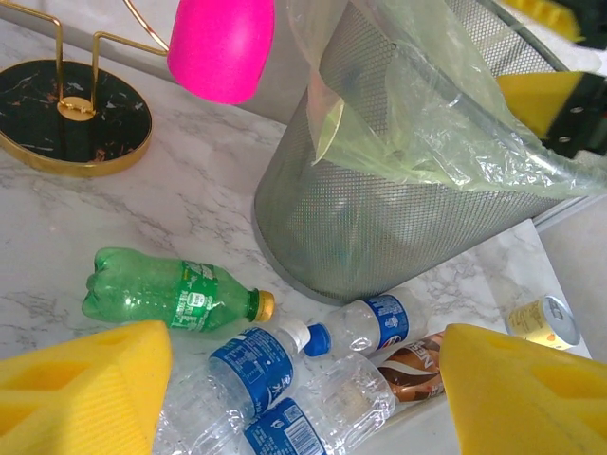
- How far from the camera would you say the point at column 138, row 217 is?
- 0.386 meters
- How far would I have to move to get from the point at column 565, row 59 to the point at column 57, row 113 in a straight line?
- 0.520 meters
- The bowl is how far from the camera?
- I don't see a bowl.
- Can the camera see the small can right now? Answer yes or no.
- yes
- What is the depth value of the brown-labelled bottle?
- 0.383 meters
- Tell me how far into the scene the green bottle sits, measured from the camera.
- 0.301 meters
